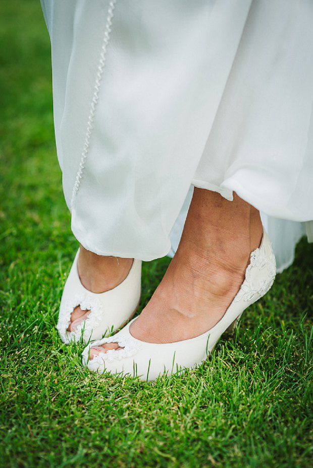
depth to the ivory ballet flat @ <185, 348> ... 72 cm
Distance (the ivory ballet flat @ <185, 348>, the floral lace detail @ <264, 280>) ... 12 cm
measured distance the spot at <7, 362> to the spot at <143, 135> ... 29 cm
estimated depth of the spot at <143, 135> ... 64 cm
